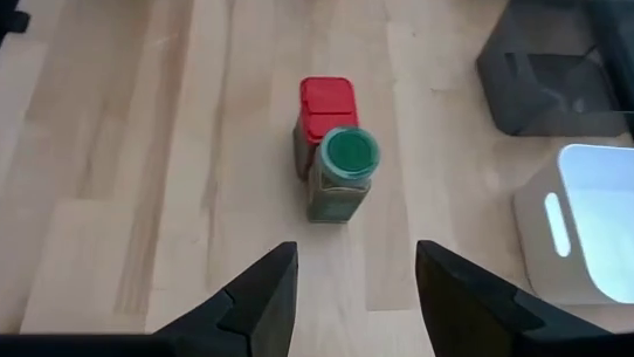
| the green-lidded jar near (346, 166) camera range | 272 millimetres |
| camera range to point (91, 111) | 378 millimetres |
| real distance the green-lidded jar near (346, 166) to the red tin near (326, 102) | 76 millimetres |
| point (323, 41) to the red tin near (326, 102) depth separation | 136 millimetres |
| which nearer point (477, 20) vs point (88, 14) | point (88, 14) |
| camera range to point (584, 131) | 442 millimetres |
